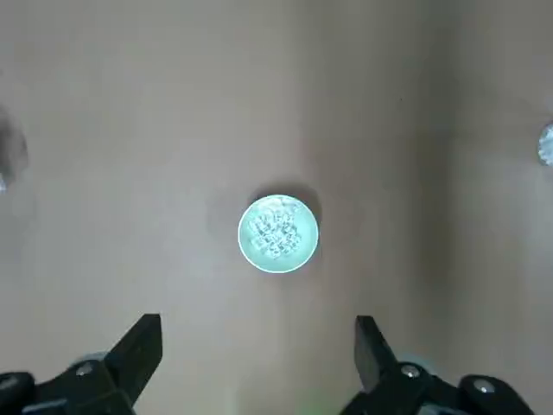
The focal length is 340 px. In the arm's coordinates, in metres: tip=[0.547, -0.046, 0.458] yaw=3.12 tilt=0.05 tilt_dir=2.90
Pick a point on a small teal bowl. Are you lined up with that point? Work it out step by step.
Small teal bowl: at (271, 205)
Going straight down, the gripper lands at: (266, 207)
Gap right in the image ≈ 0.010 m
Gap up in the image ≈ 0.003 m
Image right, in the arm's axes = (cos(yaw), sin(yaw)) = (cos(3.12), sin(3.12)) = (-1.000, 0.022)
Image up, in the arm's axes = (-sin(yaw), cos(yaw)) = (-0.022, -1.000)
Move = gap right × image right + gap up × image up = 0.010 × (-1.000, 0.022) + 0.003 × (-0.022, -1.000) = (-0.010, -0.003) m
Goal = tip + move = (0.547, -0.046) + (-0.010, -0.003) = (0.537, -0.049) m
Distance to move = √((-0.010)² + (-0.003)²) = 0.010 m
Lined up (within 0.02 m)? 0.010 < 0.02, so yes
